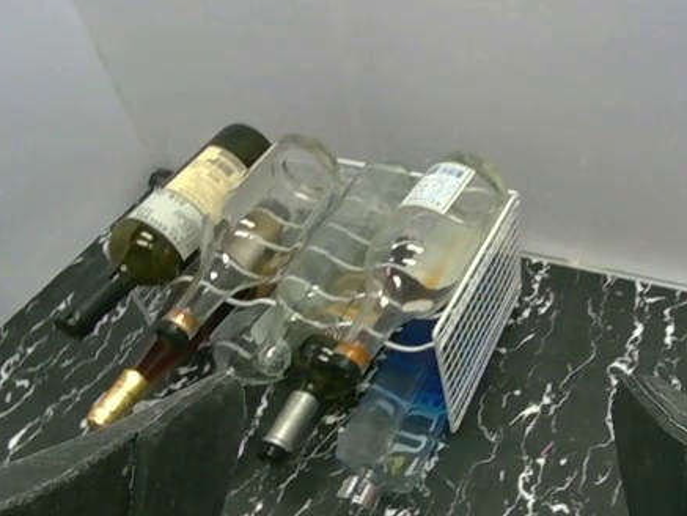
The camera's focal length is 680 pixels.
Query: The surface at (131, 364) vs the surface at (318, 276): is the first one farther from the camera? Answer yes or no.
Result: yes
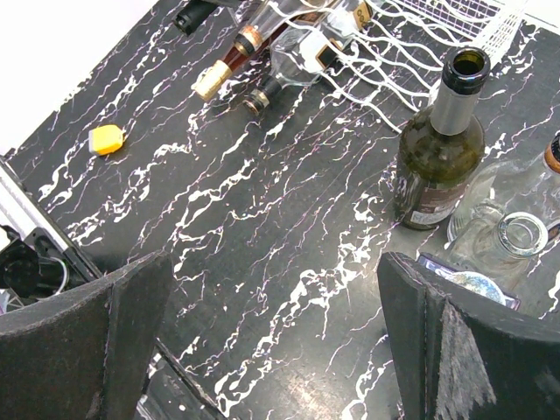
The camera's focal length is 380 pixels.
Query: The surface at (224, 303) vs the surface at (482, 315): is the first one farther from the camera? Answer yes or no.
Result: yes
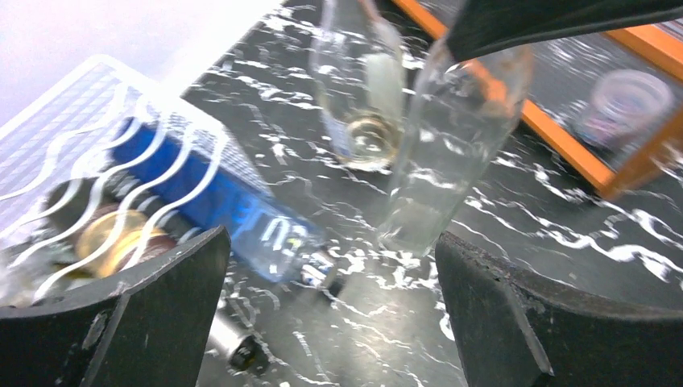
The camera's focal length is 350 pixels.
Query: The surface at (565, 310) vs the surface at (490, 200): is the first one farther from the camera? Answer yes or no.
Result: no
